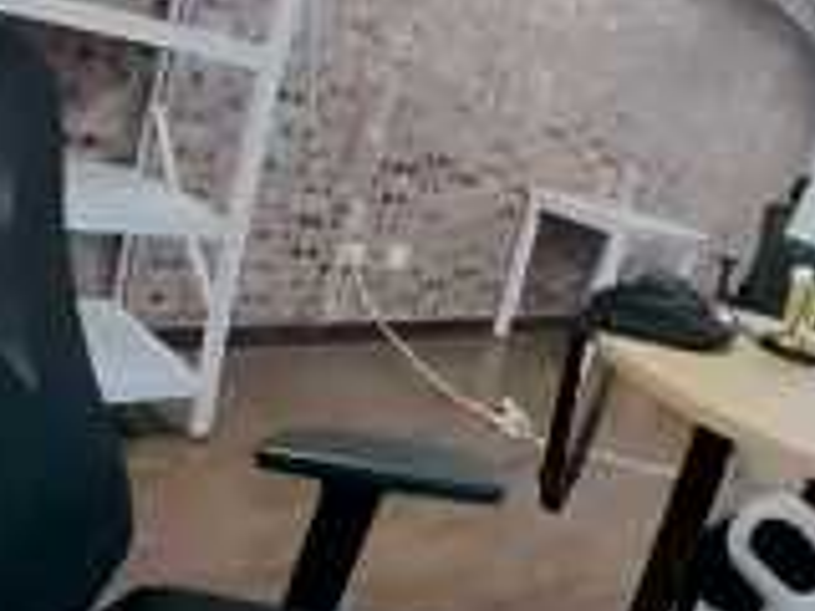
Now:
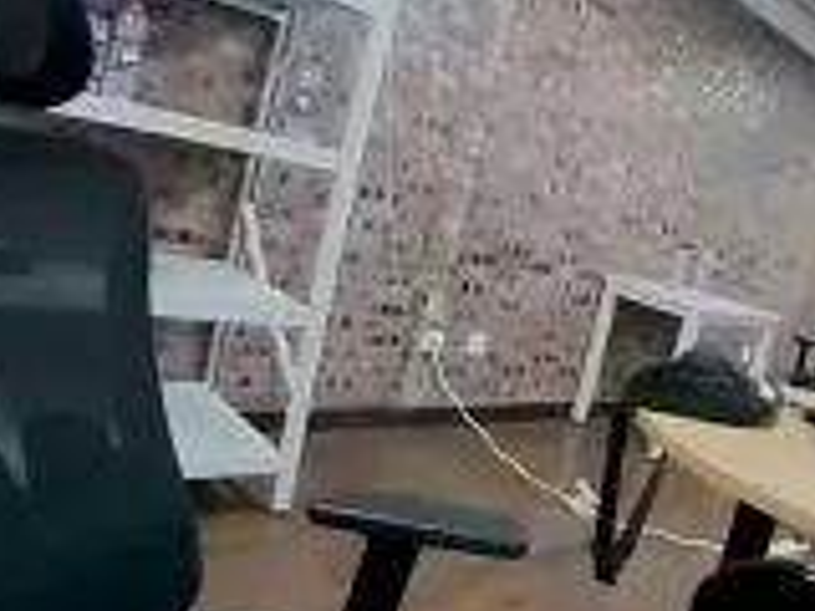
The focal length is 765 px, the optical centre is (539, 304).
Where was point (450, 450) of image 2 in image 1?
[371, 367]
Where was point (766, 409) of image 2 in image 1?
[725, 335]
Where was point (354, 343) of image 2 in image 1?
[271, 256]
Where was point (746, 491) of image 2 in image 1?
[705, 416]
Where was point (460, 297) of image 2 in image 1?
[382, 208]
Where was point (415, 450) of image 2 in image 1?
[335, 368]
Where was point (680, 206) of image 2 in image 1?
[607, 119]
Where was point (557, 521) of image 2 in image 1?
[490, 445]
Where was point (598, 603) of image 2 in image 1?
[540, 530]
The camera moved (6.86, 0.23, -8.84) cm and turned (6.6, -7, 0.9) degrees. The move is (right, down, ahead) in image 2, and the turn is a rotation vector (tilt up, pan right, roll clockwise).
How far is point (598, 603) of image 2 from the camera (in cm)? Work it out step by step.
In image 1: (540, 530)
Lens distortion: too large to triangulate
Estimated depth ≈ 201.0 cm
